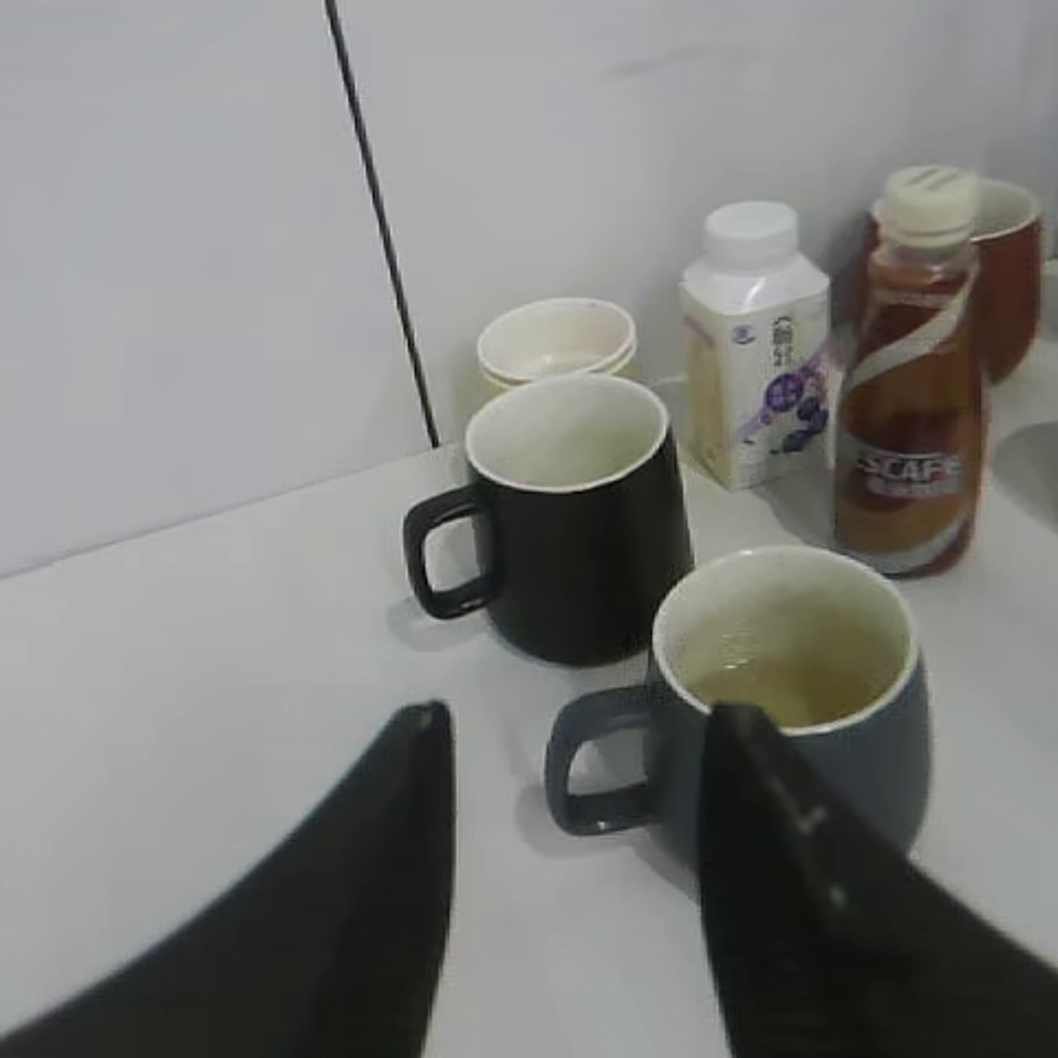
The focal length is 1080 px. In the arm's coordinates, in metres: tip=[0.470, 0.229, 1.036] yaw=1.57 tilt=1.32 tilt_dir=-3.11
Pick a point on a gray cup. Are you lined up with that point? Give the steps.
Gray cup: pixel (803, 629)
Where the gripper would land if lowered straight down: below the image
Offset right in the image ≈ 0.063 m
Offset up in the image ≈ 0.191 m
Image right, in the arm's axes = (cos(yaw), sin(yaw)) = (cos(1.57), sin(1.57)) = (0.001, 1.000)
Image up, in the arm's axes = (-sin(yaw), cos(yaw)) = (-1.000, 0.001)
Move = offset right × image right + offset up × image up = 0.063 × (0.001, 1.000) + 0.191 × (-1.000, 0.001) = (-0.191, 0.063) m
Goal = tip + move = (0.470, 0.229) + (-0.191, 0.063) = (0.279, 0.292) m
Distance to move = √((-0.191)² + 0.063²) = 0.201 m
Lined up (within 0.02 m)? 0.201 ≥ 0.02, so no
